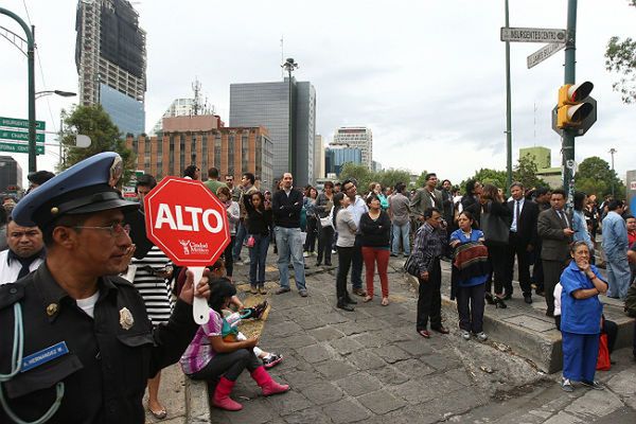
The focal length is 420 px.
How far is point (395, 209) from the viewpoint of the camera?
33.7ft

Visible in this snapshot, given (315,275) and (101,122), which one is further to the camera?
(101,122)

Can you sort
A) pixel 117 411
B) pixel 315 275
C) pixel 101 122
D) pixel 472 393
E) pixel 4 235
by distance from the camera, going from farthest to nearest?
pixel 101 122, pixel 315 275, pixel 472 393, pixel 4 235, pixel 117 411

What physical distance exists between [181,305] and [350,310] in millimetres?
5074

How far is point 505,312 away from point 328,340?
8.90 ft

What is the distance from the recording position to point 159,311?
3.72 metres

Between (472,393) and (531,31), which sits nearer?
(472,393)

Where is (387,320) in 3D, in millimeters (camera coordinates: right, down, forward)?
(1031, 1614, 6242)

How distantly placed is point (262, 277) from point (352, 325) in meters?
2.04

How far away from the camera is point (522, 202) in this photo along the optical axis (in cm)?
702

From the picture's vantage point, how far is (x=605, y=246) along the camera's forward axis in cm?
752

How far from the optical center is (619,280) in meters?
7.29

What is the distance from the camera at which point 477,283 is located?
5.58 metres

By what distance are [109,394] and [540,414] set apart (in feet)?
13.7

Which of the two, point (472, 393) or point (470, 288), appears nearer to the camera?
point (472, 393)

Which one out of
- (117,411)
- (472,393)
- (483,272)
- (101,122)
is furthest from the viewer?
(101,122)

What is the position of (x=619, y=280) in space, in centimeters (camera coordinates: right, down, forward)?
(523, 119, 729)

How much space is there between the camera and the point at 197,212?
6.21ft

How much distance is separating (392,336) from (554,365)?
76.7 inches

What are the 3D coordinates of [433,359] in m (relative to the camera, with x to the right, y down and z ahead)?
(1.41, 1.82, 5.17)

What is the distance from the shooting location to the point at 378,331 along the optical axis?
5.85 metres

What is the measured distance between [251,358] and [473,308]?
10.2 ft

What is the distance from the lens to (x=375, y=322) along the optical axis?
242 inches
